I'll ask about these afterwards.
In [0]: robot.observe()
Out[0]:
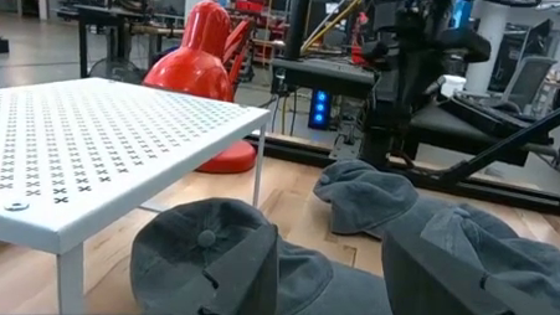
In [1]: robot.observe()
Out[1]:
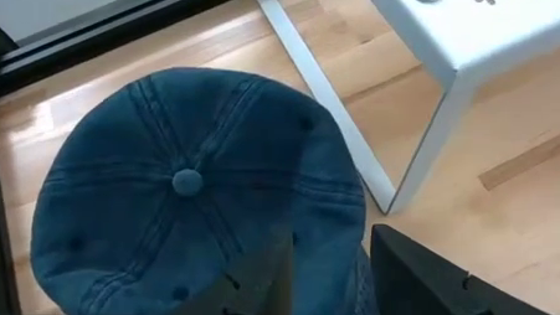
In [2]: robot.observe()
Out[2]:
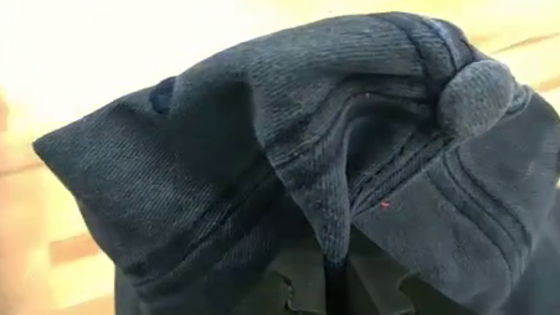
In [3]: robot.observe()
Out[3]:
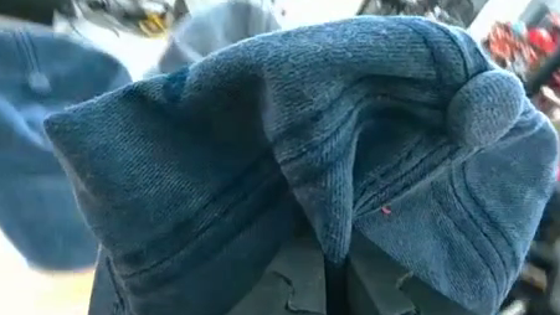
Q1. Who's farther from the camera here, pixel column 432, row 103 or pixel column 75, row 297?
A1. Pixel column 75, row 297

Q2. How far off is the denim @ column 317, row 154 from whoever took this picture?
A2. 0.091 meters

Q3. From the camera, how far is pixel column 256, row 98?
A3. 0.096 meters

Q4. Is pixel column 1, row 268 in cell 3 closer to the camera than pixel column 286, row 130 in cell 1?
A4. No

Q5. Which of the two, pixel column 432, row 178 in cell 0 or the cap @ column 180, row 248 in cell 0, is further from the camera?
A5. Pixel column 432, row 178 in cell 0

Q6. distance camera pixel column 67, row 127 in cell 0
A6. 0.328 meters

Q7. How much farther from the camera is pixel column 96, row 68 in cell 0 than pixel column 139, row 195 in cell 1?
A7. 3.371 meters

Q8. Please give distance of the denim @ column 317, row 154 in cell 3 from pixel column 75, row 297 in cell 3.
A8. 0.470 meters

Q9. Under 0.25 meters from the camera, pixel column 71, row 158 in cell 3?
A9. Yes

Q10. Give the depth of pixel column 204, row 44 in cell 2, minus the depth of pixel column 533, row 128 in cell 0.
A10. -0.376 meters

